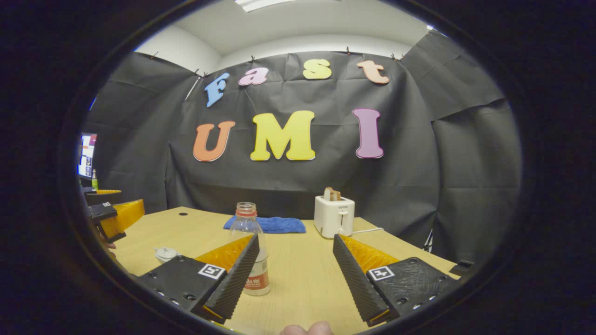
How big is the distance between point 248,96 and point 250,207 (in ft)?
3.069

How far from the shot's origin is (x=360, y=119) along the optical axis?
0.723 meters

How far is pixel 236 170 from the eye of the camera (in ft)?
2.681

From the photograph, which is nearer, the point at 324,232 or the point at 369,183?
the point at 324,232

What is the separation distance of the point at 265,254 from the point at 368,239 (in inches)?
18.30

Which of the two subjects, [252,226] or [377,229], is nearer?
[252,226]

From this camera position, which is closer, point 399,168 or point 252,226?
point 252,226

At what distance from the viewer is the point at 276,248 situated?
1.522 feet

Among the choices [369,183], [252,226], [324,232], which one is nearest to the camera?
[252,226]

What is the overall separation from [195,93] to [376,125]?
1.364 m

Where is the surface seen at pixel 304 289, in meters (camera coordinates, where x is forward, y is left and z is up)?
(0.247, -0.017, -0.259)

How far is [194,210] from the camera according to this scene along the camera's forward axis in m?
0.808

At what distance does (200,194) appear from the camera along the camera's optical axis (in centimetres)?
83.4

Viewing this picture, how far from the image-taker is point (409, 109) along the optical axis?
645mm

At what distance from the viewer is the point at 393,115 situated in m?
0.681

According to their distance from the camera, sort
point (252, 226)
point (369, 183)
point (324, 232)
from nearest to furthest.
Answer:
1. point (252, 226)
2. point (324, 232)
3. point (369, 183)

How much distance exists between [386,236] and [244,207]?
0.607m

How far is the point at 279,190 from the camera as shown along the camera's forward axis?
31.43 inches

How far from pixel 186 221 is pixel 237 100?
86.9 cm

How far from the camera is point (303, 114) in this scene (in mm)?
775

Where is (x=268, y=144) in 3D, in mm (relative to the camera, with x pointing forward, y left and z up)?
(806, 151, 235)

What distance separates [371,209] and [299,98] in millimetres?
822

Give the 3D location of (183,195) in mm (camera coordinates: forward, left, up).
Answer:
(852, 790, -103)
